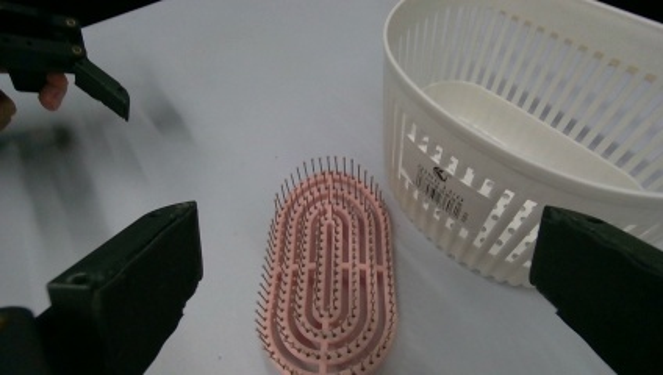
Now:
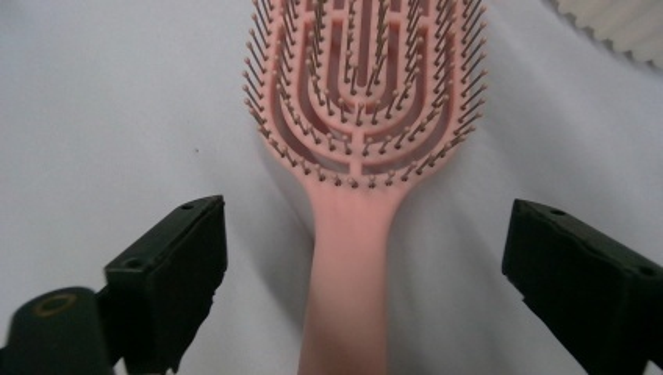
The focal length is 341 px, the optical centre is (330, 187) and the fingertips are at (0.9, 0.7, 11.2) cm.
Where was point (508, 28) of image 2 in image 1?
[417, 263]
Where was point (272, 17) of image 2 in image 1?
[273, 267]
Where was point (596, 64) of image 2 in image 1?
[475, 284]
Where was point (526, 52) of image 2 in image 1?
[430, 278]
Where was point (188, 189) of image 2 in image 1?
out of view
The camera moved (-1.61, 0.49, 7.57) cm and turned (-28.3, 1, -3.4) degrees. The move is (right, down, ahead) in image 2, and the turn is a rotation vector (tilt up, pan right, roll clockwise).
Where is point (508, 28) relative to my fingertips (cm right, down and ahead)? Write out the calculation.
Same point in image 1: (417, 263)
Lens distortion: small
With the camera's turn undone = (417, 263) rotated by (28.3, -1, 3.4) degrees = (412, 96)
Parallax in x = 412 - 508 = -96 px
Pixels from centre = 412 - 330 = 82 px
Depth = (focal length * move right - pixels from centre * move ahead) / parallax = (341 * (-1.61) - 82 * 7.57) / (-96) = (-549.01 - 620.74) / (-96) = -1169.75 / (-96) = 12.2 cm
Right of the camera = (x - centre x) * depth / focal length = (508 - 330) * 12.2 / 341 = 6.4 cm
Down from the camera = (y - centre y) * depth / focal length = (28 - 187) * 12.2 / 341 = -5.7 cm
From the fingertips = (right, down, depth) - fingertips = (6.4, -5.7, 12.2) - (0.9, 0.7, 11.2) = (5.5, -6.4, 1.0) cm
Between the fingers? no
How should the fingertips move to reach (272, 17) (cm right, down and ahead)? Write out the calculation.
Same point in image 1: (273, 267)
Lens distortion: small
With the camera's turn undone = (273, 267) rotated by (28.3, -1, 3.4) degrees = (267, 91)
Parallax in y = 91 - 17 = 74 px
Pixels from centre = 91 - 187 = -96 px
Depth = (focal length * move down - pixels from centre * move ahead) / parallax = (341 * 0.49 - (-96) * 7.57) / 74 = (167.09 - (-726.72)) / 74 = 893.81 / 74 = 12.1 cm
Right of the camera = (x - centre x) * depth / focal length = (272 - 330) * 12.1 / 341 = -2.1 cm
Down from the camera = (y - centre y) * depth / focal length = (17 - 187) * 12.1 / 341 = -6.0 cm
From the fingertips = (right, down, depth) - fingertips = (-2.1, -6.0, 12.1) - (0.9, 0.7, 11.2) = (-3.0, -6.7, 0.9) cm
Between the fingers? no
